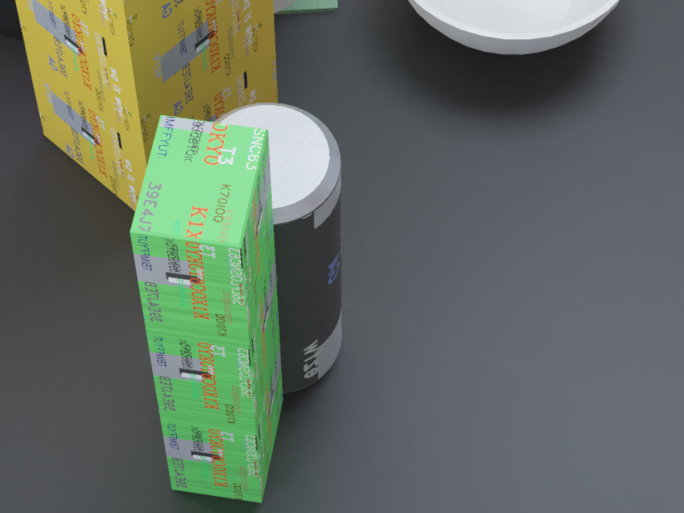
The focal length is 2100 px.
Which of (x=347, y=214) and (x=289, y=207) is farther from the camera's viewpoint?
(x=347, y=214)

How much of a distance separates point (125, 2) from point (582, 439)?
0.252 meters

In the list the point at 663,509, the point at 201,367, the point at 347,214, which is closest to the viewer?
the point at 201,367

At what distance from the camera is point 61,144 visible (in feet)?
2.980

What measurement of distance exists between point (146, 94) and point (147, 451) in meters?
0.142

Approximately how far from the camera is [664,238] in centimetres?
88.8

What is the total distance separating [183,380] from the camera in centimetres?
74.5

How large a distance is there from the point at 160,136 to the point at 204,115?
7.03 inches

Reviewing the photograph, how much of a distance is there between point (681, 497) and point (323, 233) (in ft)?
0.609

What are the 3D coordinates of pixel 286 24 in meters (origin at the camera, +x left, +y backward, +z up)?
(0.025, -0.949, 0.105)

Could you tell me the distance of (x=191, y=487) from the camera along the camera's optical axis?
821mm

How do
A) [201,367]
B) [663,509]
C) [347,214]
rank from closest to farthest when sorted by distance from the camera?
[201,367], [663,509], [347,214]

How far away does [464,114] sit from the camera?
922 mm

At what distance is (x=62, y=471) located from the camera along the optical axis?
2.726 ft

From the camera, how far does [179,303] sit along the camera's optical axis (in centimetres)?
69.9

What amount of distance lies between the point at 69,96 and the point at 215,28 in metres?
0.077

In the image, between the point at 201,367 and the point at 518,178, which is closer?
the point at 201,367

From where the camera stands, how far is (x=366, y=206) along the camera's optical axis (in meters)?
0.897

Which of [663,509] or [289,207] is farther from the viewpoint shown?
[663,509]

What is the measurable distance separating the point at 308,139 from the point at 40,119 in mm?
209

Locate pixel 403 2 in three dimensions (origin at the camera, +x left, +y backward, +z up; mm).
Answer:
(-28, -955, 116)

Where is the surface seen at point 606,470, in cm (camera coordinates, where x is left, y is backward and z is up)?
(-10.5, -83.1, -8.5)

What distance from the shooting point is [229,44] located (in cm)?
84.1
